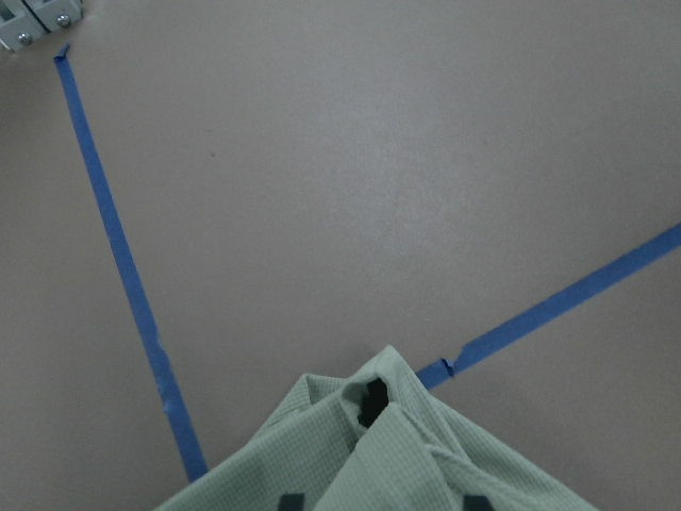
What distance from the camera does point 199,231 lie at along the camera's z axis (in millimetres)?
291

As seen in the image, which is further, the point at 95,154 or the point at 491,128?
the point at 95,154

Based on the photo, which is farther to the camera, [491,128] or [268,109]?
[268,109]

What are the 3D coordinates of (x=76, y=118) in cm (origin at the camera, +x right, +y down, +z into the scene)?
(-18.9, -9.6, 35.0)

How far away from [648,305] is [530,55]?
17.0cm

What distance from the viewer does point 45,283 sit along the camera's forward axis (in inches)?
11.49

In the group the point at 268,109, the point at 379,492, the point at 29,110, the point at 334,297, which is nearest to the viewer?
the point at 379,492

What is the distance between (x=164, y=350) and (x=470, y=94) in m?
0.234

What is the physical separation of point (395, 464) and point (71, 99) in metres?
0.342

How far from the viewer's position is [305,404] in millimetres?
231

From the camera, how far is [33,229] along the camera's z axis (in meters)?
0.312

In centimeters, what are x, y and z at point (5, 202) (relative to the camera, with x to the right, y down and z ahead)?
(-22.3, -3.4, 32.6)

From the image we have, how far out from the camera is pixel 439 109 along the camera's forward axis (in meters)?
0.303

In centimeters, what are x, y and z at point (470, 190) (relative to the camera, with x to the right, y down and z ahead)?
(7.2, -3.6, 27.5)

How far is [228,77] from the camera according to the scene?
0.344 m

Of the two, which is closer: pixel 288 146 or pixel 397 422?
pixel 397 422

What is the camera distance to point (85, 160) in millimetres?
331

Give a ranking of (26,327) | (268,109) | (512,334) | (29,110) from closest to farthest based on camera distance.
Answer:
(512,334) < (26,327) < (268,109) < (29,110)

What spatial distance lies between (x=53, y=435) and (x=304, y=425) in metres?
0.137

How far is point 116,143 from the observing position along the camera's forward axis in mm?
334

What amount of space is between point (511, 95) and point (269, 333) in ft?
0.661

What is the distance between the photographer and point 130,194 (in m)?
0.312

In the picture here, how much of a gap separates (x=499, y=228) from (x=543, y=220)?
0.90 inches
